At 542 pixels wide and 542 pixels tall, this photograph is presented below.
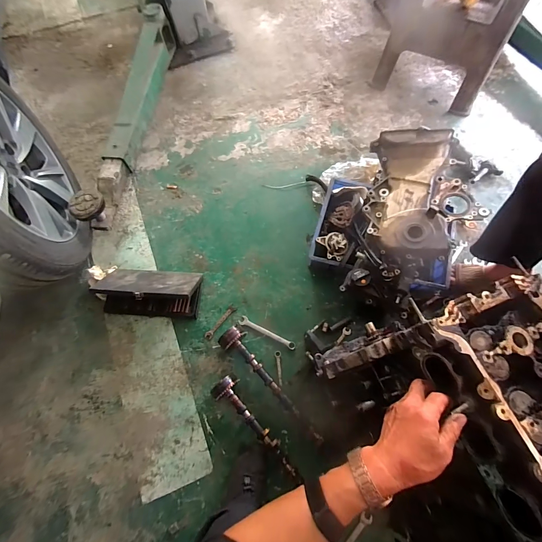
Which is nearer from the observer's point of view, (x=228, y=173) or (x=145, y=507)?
(x=145, y=507)

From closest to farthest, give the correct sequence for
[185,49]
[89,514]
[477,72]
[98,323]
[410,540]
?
[410,540] → [89,514] → [98,323] → [477,72] → [185,49]

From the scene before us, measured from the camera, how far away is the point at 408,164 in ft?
2.877

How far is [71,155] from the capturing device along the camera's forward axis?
1.241 meters

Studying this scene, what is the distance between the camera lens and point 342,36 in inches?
57.10

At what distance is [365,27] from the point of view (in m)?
1.436

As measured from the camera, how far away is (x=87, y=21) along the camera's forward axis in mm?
1607

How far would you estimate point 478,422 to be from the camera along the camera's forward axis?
15.04 inches

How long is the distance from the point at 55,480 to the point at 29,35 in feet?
6.774

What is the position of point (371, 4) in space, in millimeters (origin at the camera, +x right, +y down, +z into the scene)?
(510, -1350, 1478)

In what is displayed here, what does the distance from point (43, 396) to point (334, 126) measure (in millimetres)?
1417

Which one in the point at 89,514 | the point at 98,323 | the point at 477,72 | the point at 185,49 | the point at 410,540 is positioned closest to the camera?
the point at 410,540

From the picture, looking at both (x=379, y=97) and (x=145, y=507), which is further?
(x=379, y=97)

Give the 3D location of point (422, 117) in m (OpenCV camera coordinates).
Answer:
(0.616, -0.626, 1.188)

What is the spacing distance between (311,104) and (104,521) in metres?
1.601

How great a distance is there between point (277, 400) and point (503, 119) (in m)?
1.363

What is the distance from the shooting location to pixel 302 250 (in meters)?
1.055

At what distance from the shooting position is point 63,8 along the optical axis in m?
1.641

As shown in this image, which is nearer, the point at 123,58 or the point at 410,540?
the point at 410,540

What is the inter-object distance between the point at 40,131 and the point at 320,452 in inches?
53.57

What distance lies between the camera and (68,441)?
84.5 cm

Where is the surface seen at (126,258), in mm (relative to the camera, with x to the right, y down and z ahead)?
(-533, -48, 1073)

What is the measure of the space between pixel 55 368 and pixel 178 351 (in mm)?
369
